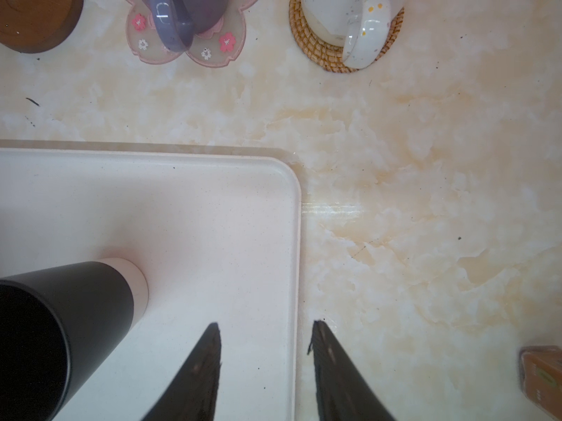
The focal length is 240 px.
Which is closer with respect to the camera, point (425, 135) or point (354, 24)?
point (354, 24)

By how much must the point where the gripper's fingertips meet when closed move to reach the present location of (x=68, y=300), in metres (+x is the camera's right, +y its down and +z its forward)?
(-0.119, 0.001, 0.035)

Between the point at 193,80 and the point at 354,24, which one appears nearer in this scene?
the point at 354,24

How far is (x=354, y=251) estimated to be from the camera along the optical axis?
23.7cm

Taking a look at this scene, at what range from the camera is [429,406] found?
24.4 cm

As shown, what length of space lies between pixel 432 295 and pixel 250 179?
0.204m

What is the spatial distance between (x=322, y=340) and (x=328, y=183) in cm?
16.4

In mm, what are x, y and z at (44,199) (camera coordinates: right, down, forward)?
(-239, -10, 220)

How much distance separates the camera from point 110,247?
0.224 meters

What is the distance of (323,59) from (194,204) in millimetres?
180

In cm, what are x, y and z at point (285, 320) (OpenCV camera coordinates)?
(0.3, 9.9, 23.3)

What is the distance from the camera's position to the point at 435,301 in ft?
0.793

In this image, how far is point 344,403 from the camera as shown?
0.220 feet

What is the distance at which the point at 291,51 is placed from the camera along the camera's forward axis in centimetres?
23.1

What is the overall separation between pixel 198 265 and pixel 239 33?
0.218m

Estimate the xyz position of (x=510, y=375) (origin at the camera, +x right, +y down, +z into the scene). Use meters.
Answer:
(0.217, 0.147, 0.246)

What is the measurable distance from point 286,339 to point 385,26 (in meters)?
0.244

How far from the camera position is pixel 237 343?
0.231m

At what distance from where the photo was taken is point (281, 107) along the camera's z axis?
23.2cm

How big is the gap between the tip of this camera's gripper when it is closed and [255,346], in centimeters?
15.7

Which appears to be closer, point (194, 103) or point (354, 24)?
point (354, 24)

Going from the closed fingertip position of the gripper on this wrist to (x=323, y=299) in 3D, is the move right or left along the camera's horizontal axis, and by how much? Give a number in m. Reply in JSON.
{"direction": "right", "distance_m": 0.048}

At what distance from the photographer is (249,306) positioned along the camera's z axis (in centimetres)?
23.1

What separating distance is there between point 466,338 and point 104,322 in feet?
1.024

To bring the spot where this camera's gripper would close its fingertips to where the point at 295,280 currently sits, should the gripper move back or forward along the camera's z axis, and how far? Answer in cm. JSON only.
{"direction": "forward", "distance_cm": 13.3}
